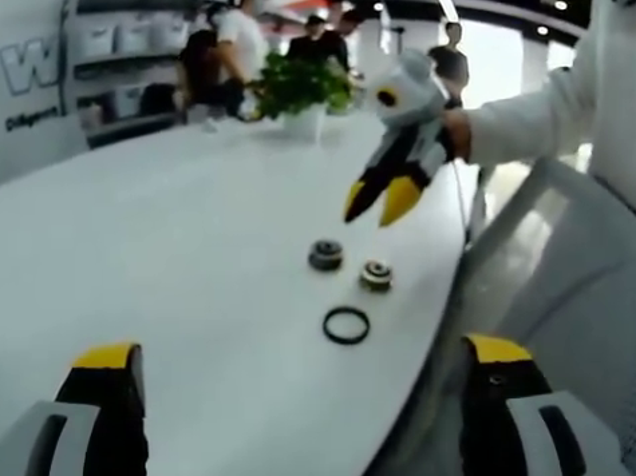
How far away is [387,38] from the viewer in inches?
68.90

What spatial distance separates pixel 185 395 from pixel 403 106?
1.114 ft

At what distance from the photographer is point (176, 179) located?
56.1 centimetres

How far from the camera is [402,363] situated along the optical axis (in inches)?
9.24

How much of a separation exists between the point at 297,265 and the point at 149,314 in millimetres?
184

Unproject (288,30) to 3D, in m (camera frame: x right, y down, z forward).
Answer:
(-0.339, -2.703, 2.976)

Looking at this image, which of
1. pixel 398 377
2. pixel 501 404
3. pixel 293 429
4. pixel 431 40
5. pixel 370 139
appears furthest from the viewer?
pixel 431 40

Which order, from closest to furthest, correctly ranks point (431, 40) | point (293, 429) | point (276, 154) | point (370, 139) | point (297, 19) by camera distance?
point (293, 429) < point (276, 154) < point (370, 139) < point (297, 19) < point (431, 40)

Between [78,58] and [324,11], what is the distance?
12.192 ft

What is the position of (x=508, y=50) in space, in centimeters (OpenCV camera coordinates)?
(353.1, -321.4, 340.4)

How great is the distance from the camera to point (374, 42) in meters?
4.42

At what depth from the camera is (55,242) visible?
1.039 ft

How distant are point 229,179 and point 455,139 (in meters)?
0.45

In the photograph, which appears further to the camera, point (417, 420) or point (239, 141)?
point (239, 141)

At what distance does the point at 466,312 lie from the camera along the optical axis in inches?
11.60

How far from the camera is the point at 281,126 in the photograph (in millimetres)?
1139

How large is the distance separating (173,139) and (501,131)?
1.00m

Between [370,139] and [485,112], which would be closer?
[485,112]

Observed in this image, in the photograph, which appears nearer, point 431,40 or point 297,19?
point 297,19

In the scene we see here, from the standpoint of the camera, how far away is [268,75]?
0.84 meters

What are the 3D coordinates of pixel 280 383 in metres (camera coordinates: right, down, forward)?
(-0.029, 0.120, 0.212)

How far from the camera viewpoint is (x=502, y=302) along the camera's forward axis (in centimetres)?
24.8

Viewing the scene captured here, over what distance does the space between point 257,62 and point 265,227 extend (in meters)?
1.51
